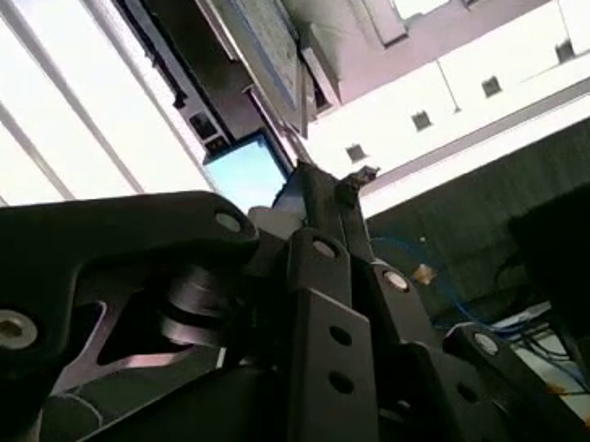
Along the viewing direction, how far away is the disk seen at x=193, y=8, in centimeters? Looks like 17.2 centimeters.
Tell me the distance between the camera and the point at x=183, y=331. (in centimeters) Its depth is about 11.2 centimeters.
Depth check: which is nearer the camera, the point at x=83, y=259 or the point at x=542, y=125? The point at x=83, y=259 is closer.
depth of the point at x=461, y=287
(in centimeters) 142.3 centimeters or so.
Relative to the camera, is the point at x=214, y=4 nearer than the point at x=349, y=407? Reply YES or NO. NO
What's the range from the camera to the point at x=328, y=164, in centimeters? It's roughly 36.5 centimeters from the lens.
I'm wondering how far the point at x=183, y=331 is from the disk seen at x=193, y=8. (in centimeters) It comes to 9.7 centimeters.
